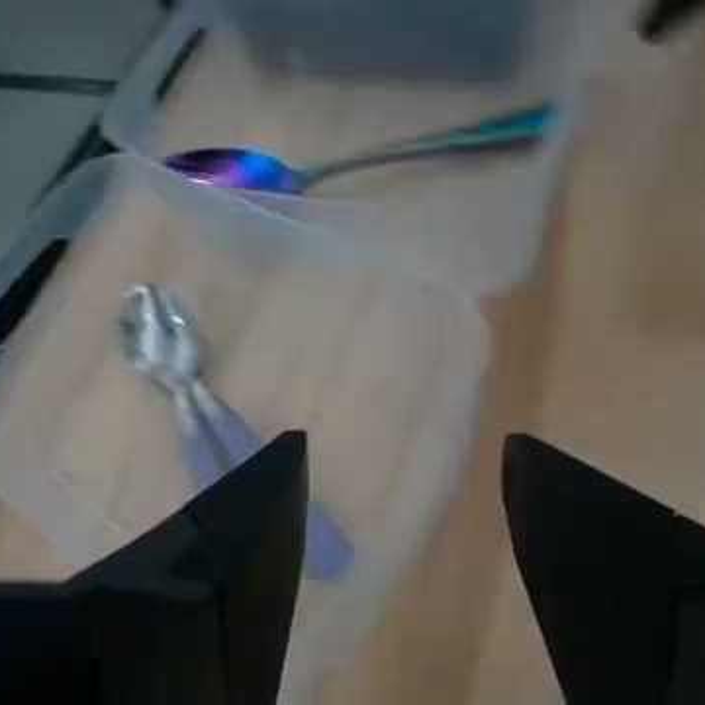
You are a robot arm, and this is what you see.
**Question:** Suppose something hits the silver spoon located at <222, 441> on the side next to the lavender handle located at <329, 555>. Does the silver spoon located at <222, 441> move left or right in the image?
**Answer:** left

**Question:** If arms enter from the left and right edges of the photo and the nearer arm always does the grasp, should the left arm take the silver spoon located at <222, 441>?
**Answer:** yes

